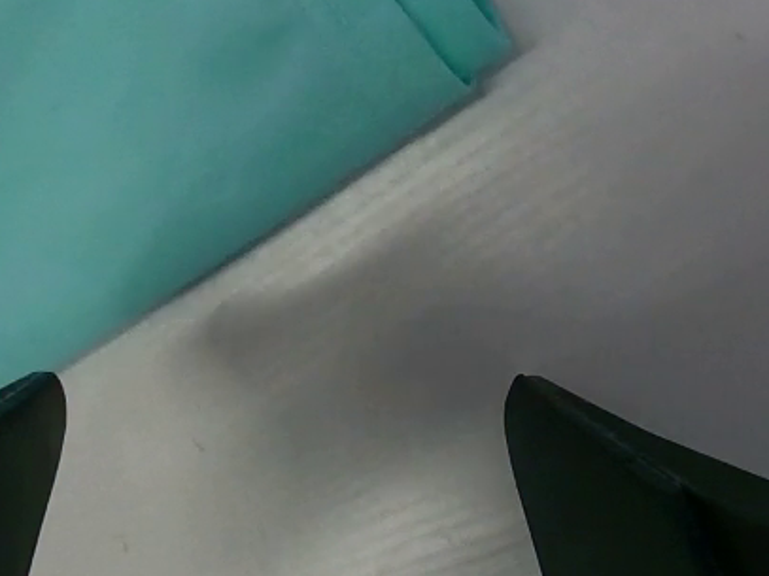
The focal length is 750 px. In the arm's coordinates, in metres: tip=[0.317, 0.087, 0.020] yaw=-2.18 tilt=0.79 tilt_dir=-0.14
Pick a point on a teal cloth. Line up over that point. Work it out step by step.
Teal cloth: at (10, 82)
Where the gripper would land: (303, 358)
Error right in the picture: about -0.080 m
Error up in the picture: about 0.062 m
Picture right, in the arm's axes = (cos(yaw), sin(yaw)) = (cos(-2.18), sin(-2.18)) = (-0.572, -0.820)
Picture up, in the arm's axes = (-sin(yaw), cos(yaw)) = (0.820, -0.572)
Move = error right * picture right + error up * picture up = -0.080 * (-0.572, -0.820) + 0.062 * (0.820, -0.572) = (0.097, 0.030) m
Target = tip + move = (0.317, 0.087) + (0.097, 0.030) = (0.414, 0.117) m
Length of the move = sqrt(0.097^2 + 0.030^2) = 0.102 m
Lined up before moving (within 0.02 m)? 0.102 >= 0.02, so no
